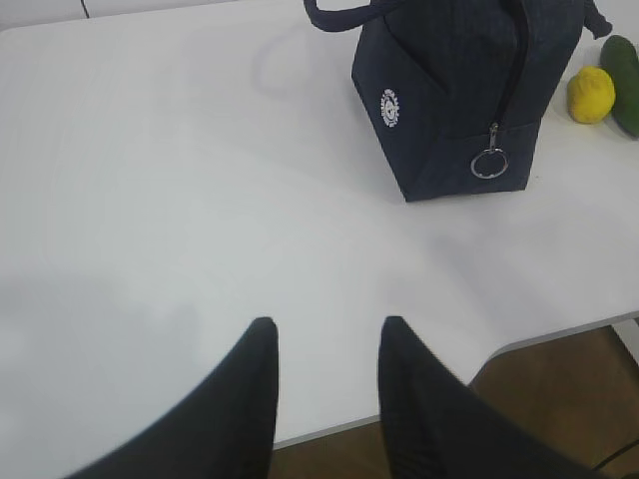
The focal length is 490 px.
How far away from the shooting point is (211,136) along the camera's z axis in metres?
0.462

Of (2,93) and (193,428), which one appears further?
(2,93)

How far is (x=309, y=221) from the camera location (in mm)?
407

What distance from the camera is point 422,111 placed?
36.8 centimetres

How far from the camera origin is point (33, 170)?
17.00 inches

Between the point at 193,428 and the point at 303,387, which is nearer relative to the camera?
the point at 193,428

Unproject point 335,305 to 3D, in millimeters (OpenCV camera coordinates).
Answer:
(12, 61, 362)

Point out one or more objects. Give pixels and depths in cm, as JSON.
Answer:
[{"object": "lunch bag", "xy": [449, 90], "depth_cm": 34.5}, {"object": "small round white logo", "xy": [388, 109], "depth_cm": 41.2}, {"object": "white desk", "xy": [181, 200], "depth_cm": 41.6}]

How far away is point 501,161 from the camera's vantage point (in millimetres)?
389

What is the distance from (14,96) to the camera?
489 mm

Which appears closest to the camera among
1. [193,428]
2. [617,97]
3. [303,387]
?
[193,428]

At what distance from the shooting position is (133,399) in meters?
0.319

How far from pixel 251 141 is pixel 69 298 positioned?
0.202 metres

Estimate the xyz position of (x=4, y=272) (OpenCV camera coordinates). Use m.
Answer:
(-0.236, 0.037, 0.371)

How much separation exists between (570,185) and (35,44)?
0.565 meters

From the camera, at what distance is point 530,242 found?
40.0cm

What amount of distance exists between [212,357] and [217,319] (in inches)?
1.10
